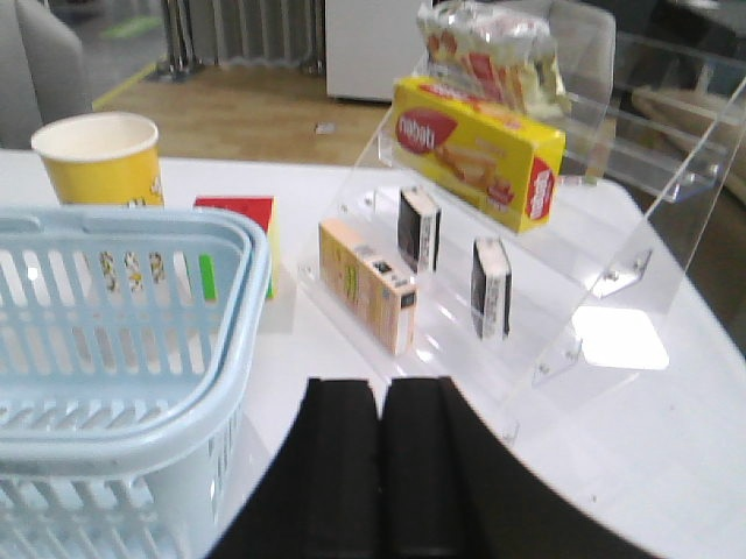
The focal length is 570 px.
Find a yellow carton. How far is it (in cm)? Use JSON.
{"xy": [487, 154], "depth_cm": 49.8}
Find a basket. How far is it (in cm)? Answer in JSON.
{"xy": [131, 308], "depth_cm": 47.4}
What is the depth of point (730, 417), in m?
0.53
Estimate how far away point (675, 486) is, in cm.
46.8
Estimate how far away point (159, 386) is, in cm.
51.9
